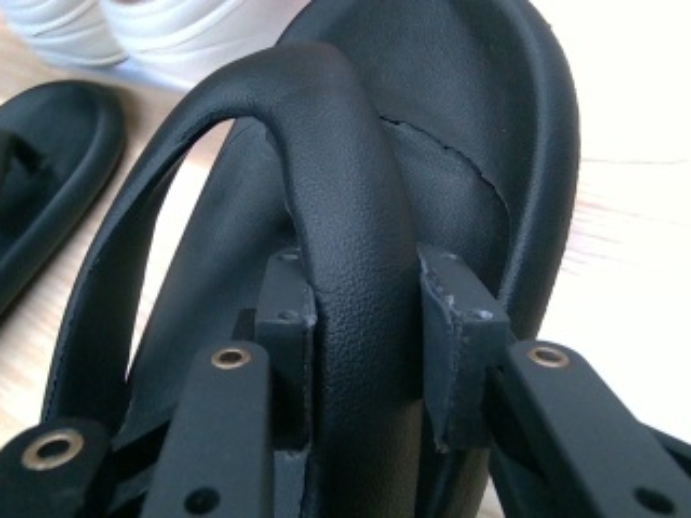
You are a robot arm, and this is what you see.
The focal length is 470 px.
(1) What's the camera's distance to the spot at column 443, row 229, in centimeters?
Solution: approximately 12.6 centimeters
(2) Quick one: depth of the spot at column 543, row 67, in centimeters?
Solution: approximately 11.5 centimeters
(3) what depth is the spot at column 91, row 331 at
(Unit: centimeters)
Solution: approximately 15.4 centimeters
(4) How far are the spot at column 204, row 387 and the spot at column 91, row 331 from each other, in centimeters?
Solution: approximately 11.3 centimeters
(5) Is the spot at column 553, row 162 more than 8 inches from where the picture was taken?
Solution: no
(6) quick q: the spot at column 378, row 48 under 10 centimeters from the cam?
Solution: no
